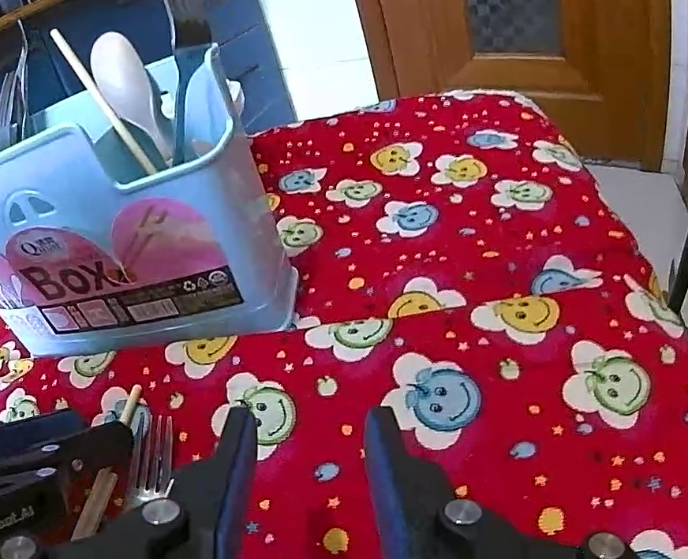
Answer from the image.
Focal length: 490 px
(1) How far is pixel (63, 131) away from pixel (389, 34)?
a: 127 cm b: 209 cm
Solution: a
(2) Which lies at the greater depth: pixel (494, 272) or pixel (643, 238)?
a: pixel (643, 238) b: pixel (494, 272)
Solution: a
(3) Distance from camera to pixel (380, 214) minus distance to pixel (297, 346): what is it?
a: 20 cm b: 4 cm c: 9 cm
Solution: c
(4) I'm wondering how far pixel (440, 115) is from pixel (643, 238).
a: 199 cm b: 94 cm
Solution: b
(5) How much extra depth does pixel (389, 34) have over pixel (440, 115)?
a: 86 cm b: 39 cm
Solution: a
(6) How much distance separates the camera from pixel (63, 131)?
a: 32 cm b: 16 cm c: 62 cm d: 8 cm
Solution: b
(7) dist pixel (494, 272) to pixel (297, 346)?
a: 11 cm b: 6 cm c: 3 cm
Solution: a
